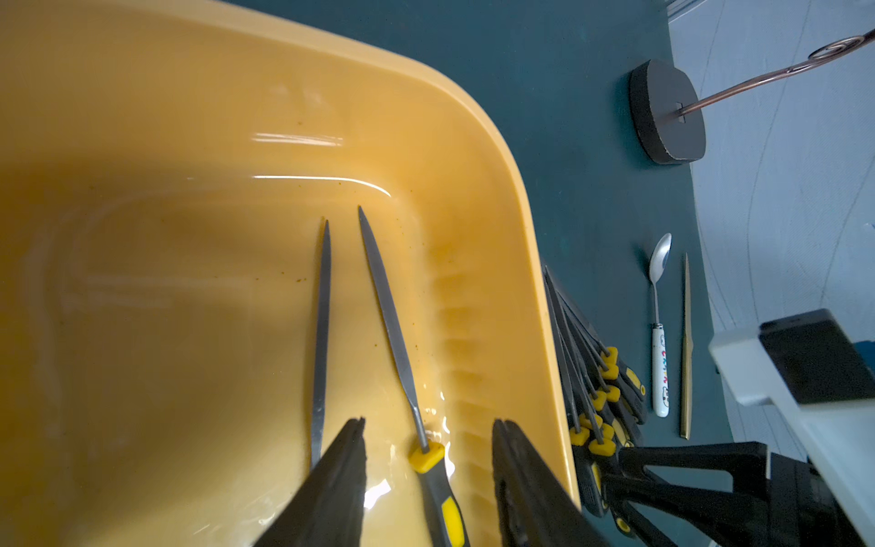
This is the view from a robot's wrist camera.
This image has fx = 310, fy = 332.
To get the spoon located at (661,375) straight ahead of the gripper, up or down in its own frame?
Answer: down
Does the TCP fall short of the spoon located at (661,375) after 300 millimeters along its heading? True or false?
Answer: false
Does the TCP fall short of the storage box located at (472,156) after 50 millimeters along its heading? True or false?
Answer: true
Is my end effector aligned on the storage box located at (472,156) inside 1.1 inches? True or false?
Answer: false
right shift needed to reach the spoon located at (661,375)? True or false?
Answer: true
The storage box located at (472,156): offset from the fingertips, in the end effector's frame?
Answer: right by 15 millimeters; up by 69 millimeters; forward by 63 millimeters
